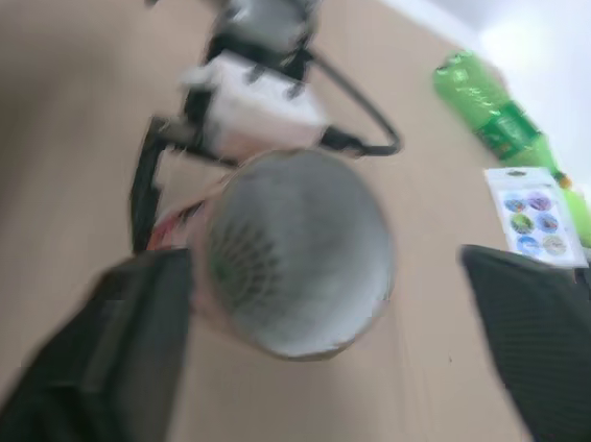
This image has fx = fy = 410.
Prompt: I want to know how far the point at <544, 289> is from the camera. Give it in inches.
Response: 2.9 inches

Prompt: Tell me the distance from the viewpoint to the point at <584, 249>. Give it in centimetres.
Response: 55.3 centimetres

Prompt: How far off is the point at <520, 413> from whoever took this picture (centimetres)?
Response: 8.1 centimetres

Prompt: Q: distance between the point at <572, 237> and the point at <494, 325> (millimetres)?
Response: 510 millimetres

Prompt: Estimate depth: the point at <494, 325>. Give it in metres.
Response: 0.090 metres

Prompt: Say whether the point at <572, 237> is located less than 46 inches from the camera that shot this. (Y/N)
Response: Y

